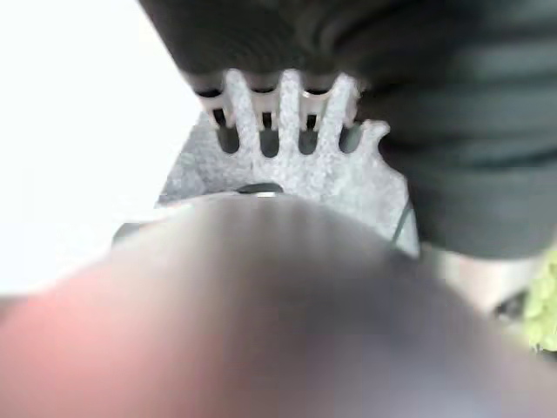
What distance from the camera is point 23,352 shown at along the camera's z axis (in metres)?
0.067

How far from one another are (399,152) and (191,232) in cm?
7.9

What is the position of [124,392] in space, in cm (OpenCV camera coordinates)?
(-2.5, 2.6, 4.2)

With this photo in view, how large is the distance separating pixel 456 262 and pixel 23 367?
0.110 meters

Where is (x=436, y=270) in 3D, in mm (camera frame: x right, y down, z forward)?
(40, 12, 72)

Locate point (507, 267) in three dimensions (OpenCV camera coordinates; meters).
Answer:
(0.056, 0.011, 0.068)

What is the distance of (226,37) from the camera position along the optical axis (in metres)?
0.051

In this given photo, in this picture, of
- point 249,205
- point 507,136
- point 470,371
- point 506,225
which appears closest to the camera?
point 507,136

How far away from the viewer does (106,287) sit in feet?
0.254

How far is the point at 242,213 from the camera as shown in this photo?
0.376ft

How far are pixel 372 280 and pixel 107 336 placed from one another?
0.069 meters

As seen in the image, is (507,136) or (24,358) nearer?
(507,136)

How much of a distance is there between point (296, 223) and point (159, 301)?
0.061m

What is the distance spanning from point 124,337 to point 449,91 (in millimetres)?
70

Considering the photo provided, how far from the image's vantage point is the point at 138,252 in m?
0.093

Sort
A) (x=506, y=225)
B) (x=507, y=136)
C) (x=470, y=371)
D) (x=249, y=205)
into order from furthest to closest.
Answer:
(x=249, y=205)
(x=470, y=371)
(x=506, y=225)
(x=507, y=136)

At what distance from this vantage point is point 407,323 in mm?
72

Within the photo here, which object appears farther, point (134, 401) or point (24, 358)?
point (24, 358)

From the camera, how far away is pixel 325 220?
111mm

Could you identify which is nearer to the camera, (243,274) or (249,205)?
(243,274)

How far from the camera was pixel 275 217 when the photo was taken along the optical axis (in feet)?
0.369

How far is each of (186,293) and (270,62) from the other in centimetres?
5.9

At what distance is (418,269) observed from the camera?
0.240 feet
